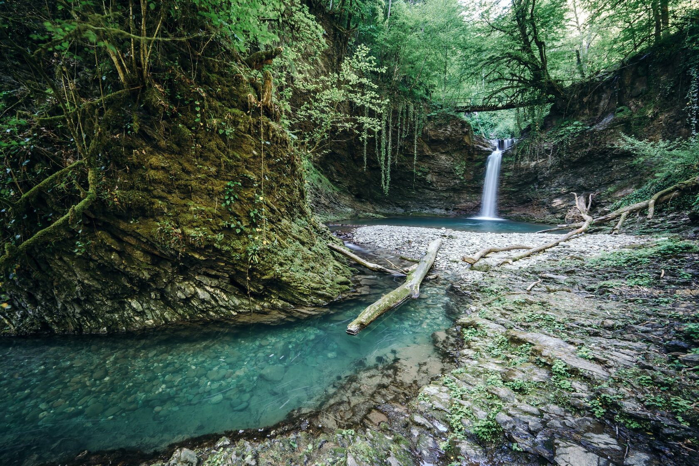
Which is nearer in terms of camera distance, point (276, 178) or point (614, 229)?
point (276, 178)

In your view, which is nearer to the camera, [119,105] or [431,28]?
[119,105]

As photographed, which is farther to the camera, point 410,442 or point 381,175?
point 381,175

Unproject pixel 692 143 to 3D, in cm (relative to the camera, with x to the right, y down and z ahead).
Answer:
(1213, -316, 848)

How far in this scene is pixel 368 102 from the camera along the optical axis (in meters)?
9.36

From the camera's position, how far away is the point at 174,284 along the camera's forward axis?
149 inches

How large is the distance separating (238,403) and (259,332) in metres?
1.27

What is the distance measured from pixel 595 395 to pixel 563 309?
1.97 metres

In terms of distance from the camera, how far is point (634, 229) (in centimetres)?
815

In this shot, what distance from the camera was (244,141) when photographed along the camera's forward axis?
159 inches

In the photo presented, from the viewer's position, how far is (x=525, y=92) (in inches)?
640

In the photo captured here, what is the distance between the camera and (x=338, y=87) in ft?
49.4

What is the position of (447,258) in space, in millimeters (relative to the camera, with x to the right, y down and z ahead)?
(2998, 783, 7336)

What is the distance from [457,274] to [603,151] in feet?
49.3

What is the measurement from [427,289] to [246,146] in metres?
4.67

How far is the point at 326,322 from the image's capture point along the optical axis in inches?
164

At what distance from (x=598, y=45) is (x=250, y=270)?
2229cm

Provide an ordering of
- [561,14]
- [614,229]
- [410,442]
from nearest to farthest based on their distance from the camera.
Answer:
[410,442] < [614,229] < [561,14]

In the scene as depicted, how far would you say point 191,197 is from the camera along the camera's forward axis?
3686mm

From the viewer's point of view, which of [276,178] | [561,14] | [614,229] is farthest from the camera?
[561,14]

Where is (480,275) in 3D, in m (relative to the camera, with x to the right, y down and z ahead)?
(3.23, 1.05, 5.91)

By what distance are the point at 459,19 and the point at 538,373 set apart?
2157cm

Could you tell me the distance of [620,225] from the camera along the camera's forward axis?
889cm
